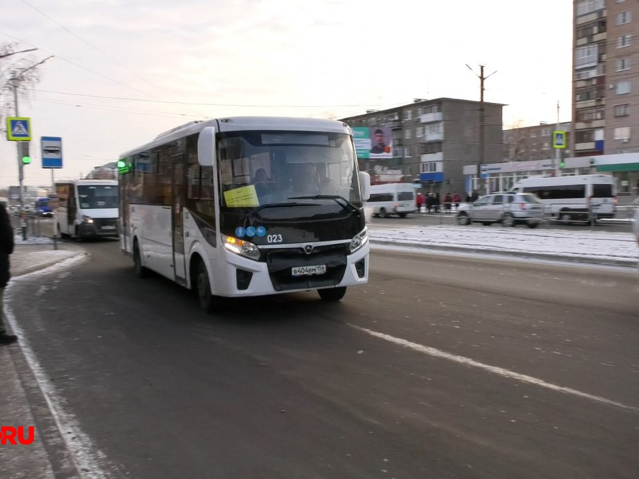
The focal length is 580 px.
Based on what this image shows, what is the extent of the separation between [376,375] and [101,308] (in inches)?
219

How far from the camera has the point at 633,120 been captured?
60.0 metres

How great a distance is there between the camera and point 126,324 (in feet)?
26.4

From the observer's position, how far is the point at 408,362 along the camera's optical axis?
5876mm

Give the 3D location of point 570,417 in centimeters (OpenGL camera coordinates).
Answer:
(192, -136, -438)

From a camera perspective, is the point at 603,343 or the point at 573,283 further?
the point at 573,283

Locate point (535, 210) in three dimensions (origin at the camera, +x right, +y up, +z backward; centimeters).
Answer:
(1068, 145, -2836)

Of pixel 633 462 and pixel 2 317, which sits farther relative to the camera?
pixel 2 317

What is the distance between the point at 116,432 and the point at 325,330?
3.43 metres

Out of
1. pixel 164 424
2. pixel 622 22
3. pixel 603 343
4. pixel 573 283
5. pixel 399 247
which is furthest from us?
pixel 622 22

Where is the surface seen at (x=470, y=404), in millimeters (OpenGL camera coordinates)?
(1237, -1348, -4694)

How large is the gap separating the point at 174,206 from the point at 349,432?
6.27m

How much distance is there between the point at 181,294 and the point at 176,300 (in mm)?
656

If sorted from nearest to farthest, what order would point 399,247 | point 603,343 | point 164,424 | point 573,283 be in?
point 164,424, point 603,343, point 573,283, point 399,247

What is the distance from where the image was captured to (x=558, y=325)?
7.45m

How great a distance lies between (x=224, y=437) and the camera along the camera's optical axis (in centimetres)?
414

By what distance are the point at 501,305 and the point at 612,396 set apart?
13.1ft

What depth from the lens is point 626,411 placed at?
4.50 meters

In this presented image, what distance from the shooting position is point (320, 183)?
809 cm

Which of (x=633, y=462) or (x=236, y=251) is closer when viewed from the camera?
(x=633, y=462)

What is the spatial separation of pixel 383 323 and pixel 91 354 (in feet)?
11.8

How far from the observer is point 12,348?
265 inches

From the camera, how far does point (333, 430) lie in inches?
166
